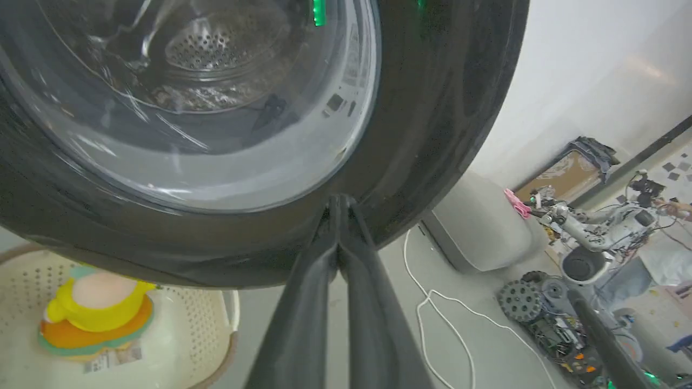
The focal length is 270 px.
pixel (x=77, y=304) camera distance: 14 inches
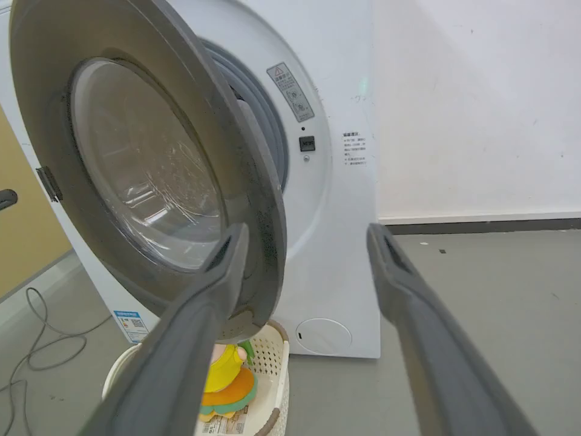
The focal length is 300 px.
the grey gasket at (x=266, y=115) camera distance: 17 inches
